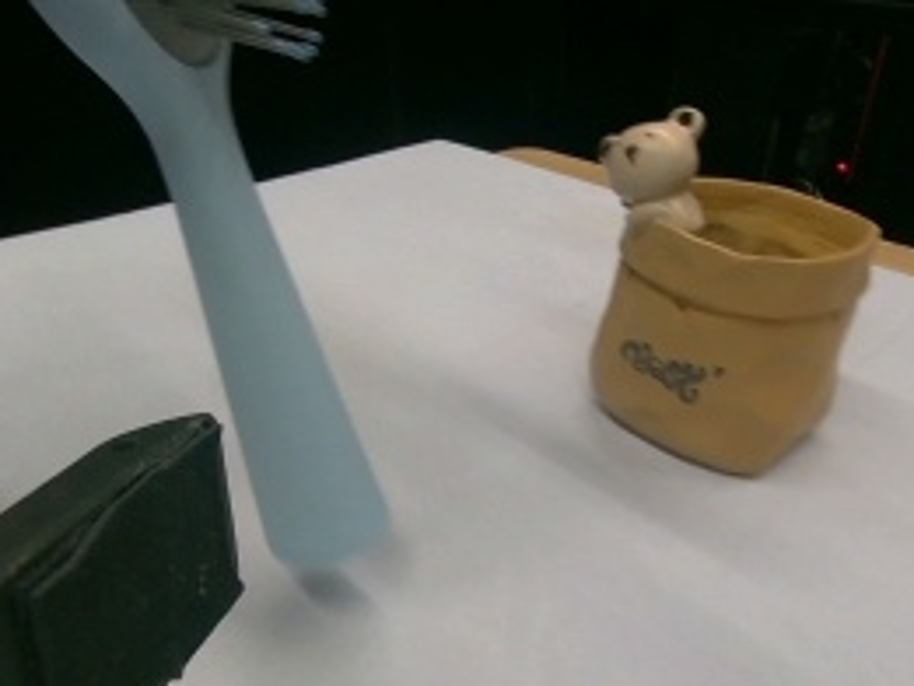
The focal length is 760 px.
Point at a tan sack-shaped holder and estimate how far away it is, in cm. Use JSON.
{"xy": [737, 292], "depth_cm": 21.9}
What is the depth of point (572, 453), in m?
0.260
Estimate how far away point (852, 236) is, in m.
0.242
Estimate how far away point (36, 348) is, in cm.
31.0
